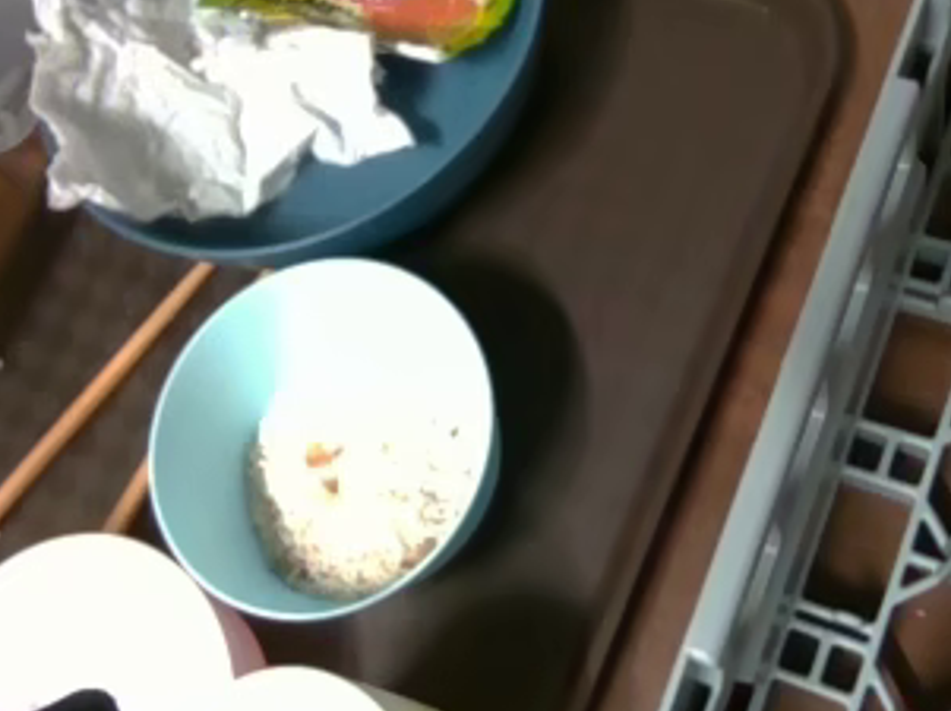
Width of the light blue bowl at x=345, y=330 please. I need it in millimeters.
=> ~117 mm.
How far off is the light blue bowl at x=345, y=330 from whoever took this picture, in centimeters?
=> ~36.0 cm.
